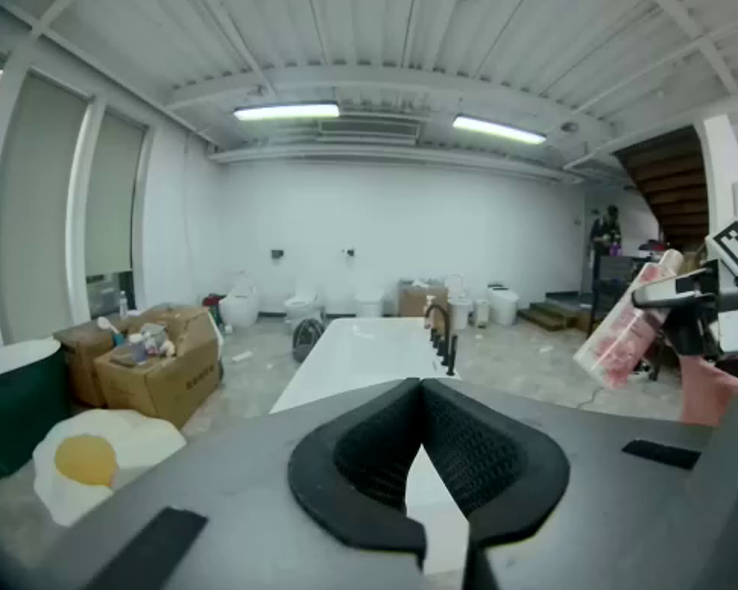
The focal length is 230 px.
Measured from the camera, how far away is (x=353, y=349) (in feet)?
4.689

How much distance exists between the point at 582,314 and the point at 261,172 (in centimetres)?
554.6

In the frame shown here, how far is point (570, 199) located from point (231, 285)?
21.356ft

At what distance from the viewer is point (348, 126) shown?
250.5cm

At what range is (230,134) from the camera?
115.96 inches

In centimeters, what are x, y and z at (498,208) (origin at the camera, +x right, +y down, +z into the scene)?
(218.5, -146.8, 331.5)

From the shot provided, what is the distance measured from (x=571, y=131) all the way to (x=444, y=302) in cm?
259.2

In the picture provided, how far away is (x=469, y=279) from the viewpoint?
140.72 inches

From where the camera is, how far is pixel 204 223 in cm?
319.0

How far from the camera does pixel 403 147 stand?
2.755 meters

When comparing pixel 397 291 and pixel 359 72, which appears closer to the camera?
pixel 359 72

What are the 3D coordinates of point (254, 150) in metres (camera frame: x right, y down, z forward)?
(-1.768, -2.038, 2.912)

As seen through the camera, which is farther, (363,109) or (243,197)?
(243,197)

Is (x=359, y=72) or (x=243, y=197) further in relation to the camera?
(x=243, y=197)

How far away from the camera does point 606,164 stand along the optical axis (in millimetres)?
2112

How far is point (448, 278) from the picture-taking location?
3.358 m

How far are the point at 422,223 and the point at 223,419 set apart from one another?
3382mm

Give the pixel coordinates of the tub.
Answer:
[356, 358]

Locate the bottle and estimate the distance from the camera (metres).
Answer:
(624,328), 0.181 metres
